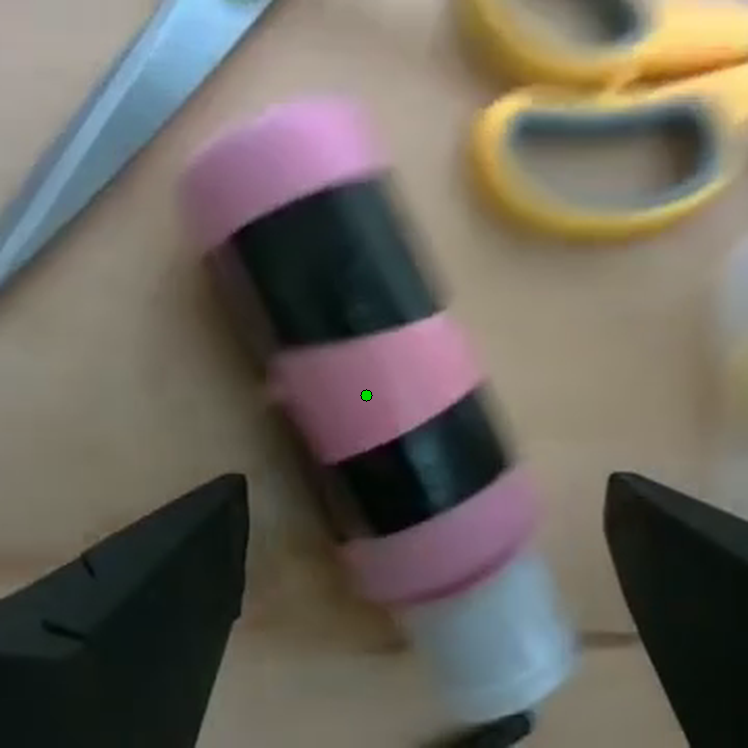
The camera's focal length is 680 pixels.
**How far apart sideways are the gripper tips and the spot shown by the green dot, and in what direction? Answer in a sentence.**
The left/right gap between the gripper fingers and the spot shown by the green dot measures 11 mm left.

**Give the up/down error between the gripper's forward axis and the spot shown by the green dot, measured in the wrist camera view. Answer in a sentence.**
The up/down move of the end effector in its own frame that lines it up with the spot shown by the green dot is 18 mm up.

